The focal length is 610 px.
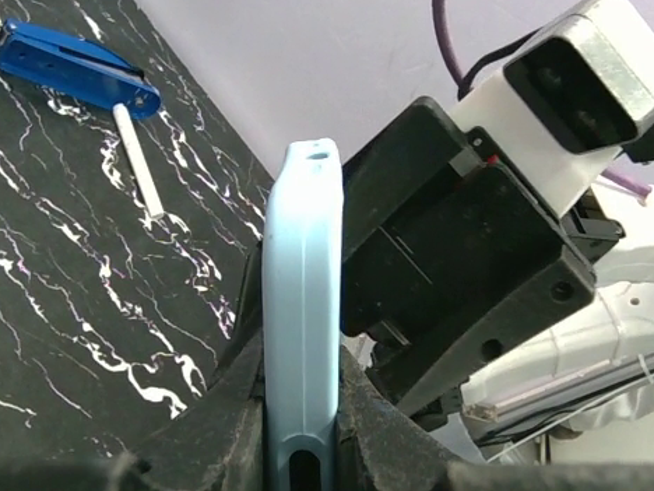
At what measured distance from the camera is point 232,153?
72.0 centimetres

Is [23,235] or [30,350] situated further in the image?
[23,235]

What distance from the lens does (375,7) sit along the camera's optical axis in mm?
699

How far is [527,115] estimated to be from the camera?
0.218 meters

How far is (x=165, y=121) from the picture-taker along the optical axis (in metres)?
0.645

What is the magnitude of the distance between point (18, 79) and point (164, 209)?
0.528 feet

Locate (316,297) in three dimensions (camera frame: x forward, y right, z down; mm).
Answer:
(96, -2, 8)

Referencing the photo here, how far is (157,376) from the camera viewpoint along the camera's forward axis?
0.454 metres

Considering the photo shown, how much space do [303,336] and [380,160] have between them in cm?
12.4

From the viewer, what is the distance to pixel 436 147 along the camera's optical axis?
8.12 inches

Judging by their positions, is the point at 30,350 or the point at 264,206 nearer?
the point at 30,350

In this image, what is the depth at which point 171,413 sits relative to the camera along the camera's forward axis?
0.446 metres

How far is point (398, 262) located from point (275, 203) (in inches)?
5.69

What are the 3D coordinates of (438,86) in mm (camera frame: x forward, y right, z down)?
(716, 128, -184)

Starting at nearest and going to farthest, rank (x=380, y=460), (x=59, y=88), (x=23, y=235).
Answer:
(x=380, y=460) < (x=23, y=235) < (x=59, y=88)

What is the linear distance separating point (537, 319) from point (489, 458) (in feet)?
2.309

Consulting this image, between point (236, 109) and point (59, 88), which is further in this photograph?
point (236, 109)

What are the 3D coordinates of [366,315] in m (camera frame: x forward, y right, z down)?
(0.254, 0.017, 0.030)

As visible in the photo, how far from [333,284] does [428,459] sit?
3.2 cm

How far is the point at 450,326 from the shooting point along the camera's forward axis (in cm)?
22.7

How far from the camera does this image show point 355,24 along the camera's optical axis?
2.331 feet

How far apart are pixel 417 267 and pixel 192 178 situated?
1.430ft

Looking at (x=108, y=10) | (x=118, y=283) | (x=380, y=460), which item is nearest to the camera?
(x=380, y=460)
